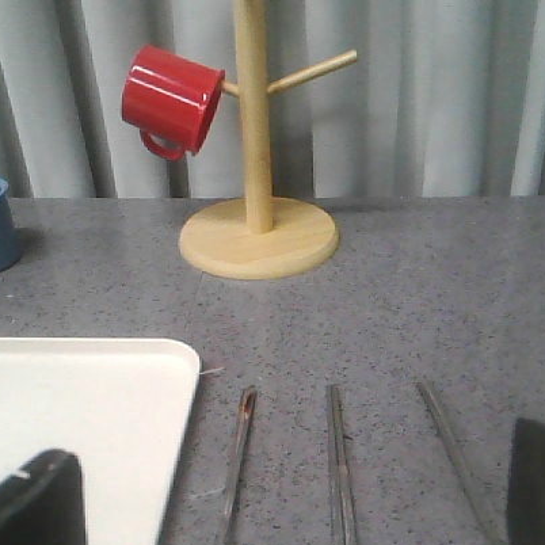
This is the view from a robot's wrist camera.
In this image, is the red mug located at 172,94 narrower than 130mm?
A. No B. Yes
B
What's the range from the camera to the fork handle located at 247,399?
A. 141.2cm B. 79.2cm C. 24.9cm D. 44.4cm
D
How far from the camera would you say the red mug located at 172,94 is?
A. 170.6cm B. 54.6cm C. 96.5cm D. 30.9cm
B
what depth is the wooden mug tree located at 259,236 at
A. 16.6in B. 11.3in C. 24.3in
C
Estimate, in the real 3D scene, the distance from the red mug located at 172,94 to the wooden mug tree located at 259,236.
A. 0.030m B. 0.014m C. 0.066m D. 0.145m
D
